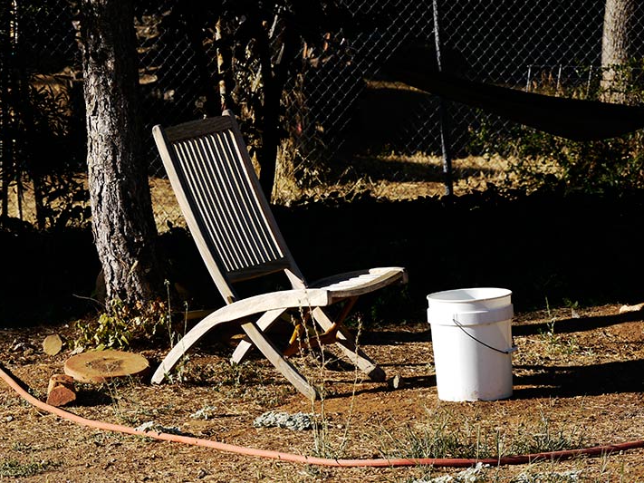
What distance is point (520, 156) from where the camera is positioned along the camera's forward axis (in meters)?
15.7

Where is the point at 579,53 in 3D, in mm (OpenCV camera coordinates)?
(3721, -2712, 30009)

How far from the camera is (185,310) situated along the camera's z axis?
10933mm

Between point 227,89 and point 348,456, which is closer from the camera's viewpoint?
point 348,456

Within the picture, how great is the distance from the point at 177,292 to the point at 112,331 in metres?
0.68

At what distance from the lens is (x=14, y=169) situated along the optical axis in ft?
43.0

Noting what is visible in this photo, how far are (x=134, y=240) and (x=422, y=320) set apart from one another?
7.15ft

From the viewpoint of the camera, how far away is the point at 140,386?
31.0 ft

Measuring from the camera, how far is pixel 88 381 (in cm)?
931

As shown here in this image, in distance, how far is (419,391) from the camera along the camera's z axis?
9097 millimetres

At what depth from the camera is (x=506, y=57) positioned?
29.2m

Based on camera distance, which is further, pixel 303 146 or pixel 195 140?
pixel 303 146

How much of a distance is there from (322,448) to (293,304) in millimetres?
1256

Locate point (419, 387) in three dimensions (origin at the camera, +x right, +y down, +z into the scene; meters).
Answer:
(0.44, 0.65, 9.23)

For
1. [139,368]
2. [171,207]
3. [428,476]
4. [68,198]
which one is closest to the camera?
[428,476]

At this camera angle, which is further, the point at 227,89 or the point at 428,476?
the point at 227,89

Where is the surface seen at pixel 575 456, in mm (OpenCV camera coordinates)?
(850, 720, 6955)

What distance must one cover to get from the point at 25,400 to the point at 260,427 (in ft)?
5.00

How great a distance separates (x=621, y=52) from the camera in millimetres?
19659

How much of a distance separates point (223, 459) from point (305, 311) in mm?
2416

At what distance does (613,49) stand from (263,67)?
724 centimetres

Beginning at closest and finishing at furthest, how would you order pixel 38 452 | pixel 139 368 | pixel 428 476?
pixel 428 476, pixel 38 452, pixel 139 368

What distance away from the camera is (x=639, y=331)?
36.1ft
